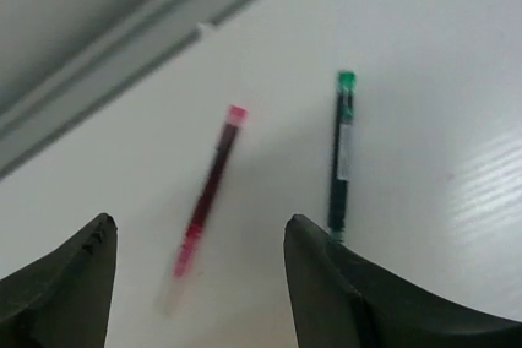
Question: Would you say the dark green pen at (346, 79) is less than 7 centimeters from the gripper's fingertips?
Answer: No

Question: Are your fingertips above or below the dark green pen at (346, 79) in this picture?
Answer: Below

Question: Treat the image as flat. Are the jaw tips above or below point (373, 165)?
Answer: Below

